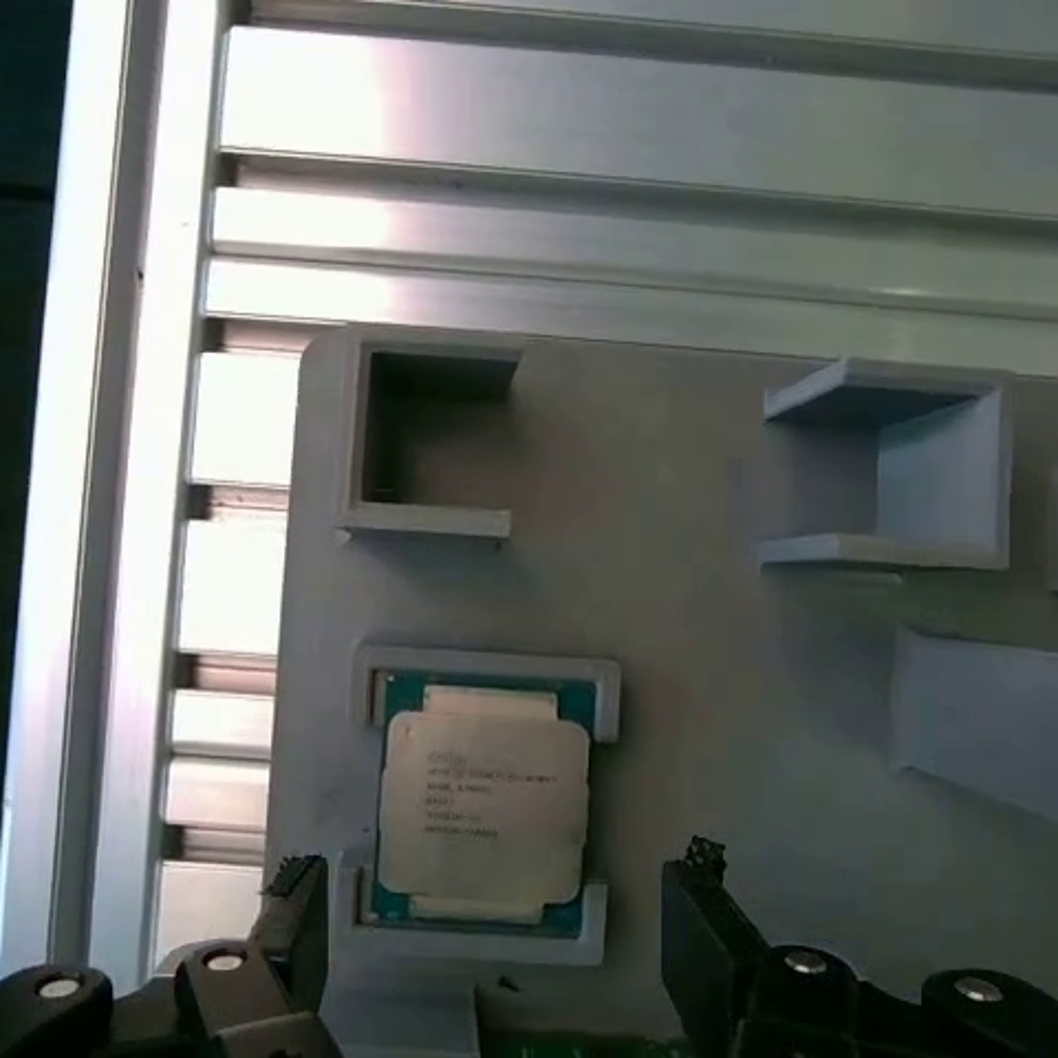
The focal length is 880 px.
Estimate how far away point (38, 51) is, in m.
1.051
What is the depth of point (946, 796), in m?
0.200
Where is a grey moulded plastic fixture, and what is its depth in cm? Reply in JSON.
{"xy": [898, 450], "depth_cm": 19.2}
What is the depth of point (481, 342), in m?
0.164
